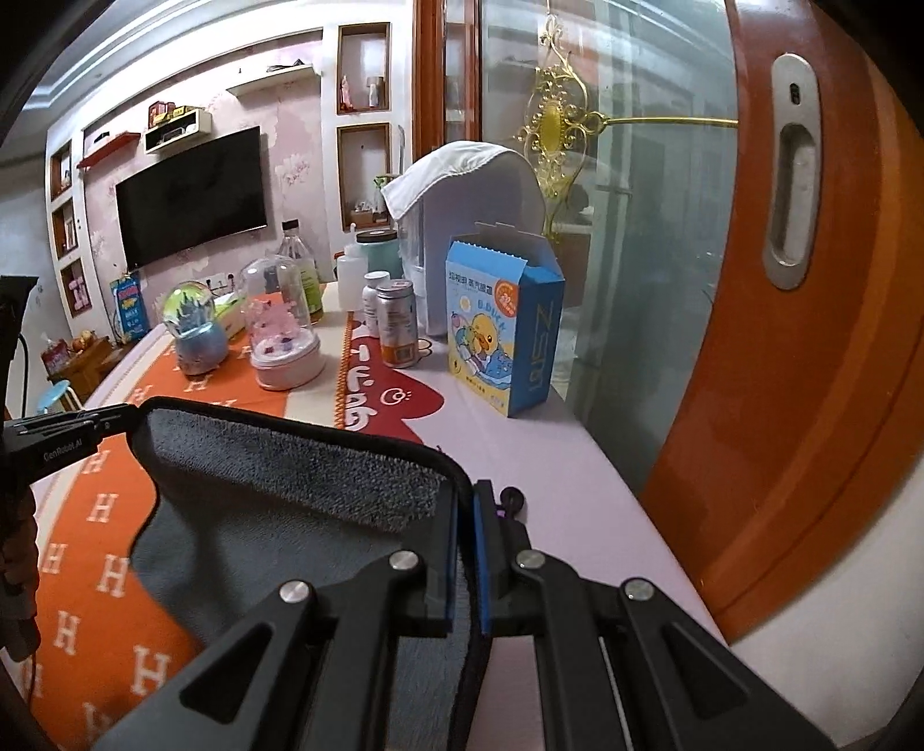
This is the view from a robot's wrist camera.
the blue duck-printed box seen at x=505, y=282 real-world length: 8.2 in
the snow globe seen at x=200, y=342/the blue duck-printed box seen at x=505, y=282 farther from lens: the snow globe
